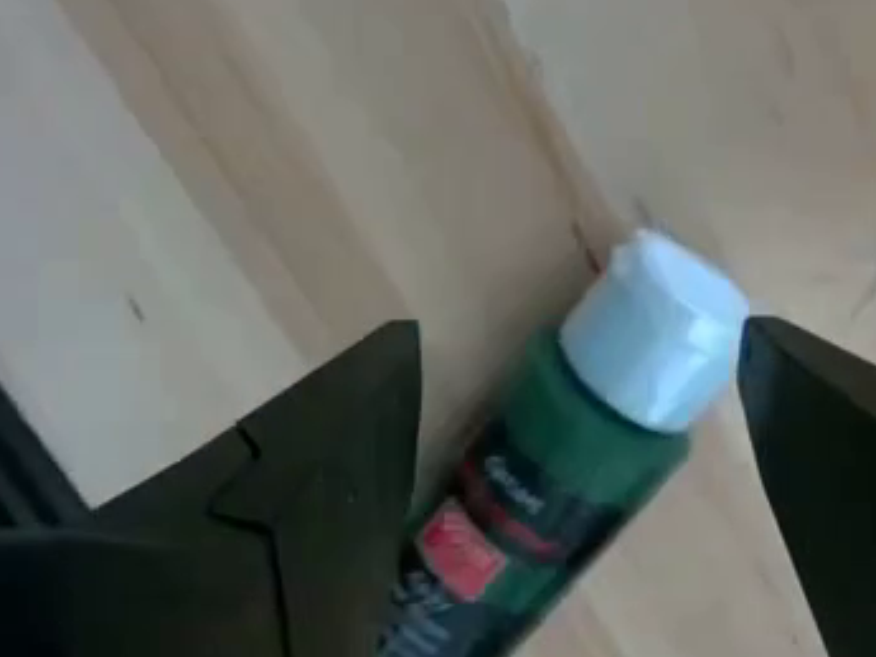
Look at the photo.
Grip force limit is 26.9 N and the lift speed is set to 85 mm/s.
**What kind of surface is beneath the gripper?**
Light wood with visible grain

**Estimate how far the white cap seen at (658, 323) sits to the left or right of the gripper tips. Reply in plain English.**
It comes to 1.1 cm right.

**in gripper-cam coordinates, is the green paint bottle seen at (564, 470) an up move or a down move? Reply in plain English.**
In the picture, down.

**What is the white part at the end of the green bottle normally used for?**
Closing the bottle

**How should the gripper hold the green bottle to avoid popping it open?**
Grip the body gently, not the cap

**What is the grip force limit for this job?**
26.9 N

